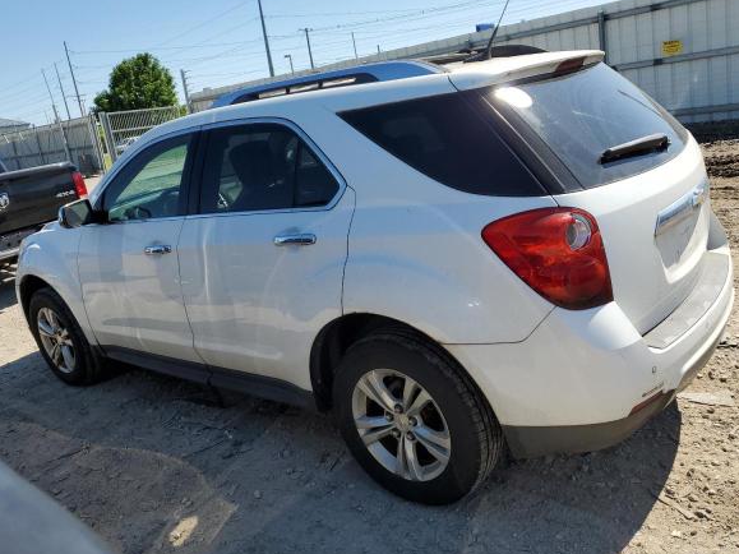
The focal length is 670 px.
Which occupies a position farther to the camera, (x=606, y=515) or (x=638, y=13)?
(x=638, y=13)

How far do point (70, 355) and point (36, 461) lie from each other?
1069 mm

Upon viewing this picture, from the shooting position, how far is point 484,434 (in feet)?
8.49

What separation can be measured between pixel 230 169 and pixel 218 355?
972 mm

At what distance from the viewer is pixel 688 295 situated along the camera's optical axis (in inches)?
110

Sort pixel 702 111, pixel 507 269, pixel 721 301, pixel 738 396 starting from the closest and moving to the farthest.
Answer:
pixel 507 269
pixel 721 301
pixel 738 396
pixel 702 111

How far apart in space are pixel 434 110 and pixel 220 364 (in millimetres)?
1805

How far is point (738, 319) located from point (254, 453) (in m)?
3.05

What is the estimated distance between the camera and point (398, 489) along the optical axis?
2941 mm

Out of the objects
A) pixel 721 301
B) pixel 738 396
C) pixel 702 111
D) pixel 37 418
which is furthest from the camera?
pixel 702 111

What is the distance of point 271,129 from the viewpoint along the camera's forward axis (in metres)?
3.17

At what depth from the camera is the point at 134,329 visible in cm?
403

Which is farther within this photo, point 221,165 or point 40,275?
point 40,275

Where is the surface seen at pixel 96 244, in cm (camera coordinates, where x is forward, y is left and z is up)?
(411, 168, 20)

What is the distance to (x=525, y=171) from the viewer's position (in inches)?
94.4

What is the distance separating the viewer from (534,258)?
2.33 meters

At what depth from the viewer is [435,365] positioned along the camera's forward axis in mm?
2574

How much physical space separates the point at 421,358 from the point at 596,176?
94cm

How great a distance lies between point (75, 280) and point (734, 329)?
4124mm

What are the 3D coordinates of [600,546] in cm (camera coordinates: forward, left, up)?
(254, -86, -101)

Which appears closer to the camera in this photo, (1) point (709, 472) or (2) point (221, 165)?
(1) point (709, 472)

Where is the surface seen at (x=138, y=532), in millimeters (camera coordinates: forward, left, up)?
(3031, 1037, -1148)

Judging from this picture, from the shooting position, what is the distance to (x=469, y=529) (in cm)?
273
